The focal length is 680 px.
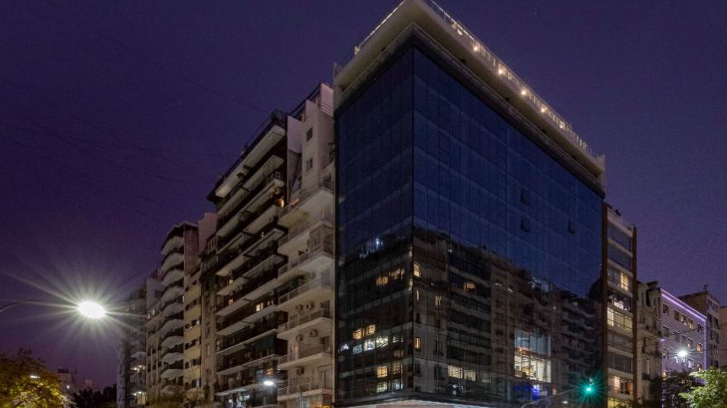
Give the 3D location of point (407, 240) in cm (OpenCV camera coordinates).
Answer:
(328, 273, 5024)

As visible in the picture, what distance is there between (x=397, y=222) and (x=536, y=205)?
799 inches

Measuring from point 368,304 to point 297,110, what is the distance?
2709 cm

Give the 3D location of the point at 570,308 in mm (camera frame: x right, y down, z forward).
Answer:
(21560, 10932, 68679)

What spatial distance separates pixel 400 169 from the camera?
52025 millimetres

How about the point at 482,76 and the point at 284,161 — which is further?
the point at 284,161

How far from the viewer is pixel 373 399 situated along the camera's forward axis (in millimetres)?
50756

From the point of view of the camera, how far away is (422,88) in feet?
173

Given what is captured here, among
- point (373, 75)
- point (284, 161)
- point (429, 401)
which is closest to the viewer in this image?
point (429, 401)

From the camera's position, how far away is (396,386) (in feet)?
161

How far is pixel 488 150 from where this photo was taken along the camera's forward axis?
59369 millimetres

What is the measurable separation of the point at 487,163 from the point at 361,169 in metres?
11.2

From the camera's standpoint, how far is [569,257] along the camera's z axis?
70145 millimetres

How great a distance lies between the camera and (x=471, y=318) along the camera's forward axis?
53.9 meters

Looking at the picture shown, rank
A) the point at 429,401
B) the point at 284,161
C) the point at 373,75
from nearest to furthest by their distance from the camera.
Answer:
the point at 429,401
the point at 373,75
the point at 284,161

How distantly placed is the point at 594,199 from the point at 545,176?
490 inches

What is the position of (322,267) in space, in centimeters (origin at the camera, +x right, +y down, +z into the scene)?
(-365, 569, 6068)

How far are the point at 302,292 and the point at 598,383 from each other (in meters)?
35.1

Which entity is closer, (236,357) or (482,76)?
(482,76)

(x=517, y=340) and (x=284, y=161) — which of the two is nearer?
(x=517, y=340)

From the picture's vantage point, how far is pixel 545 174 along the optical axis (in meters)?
67.9

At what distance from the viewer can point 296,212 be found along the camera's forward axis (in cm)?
6530

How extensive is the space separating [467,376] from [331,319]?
511 inches
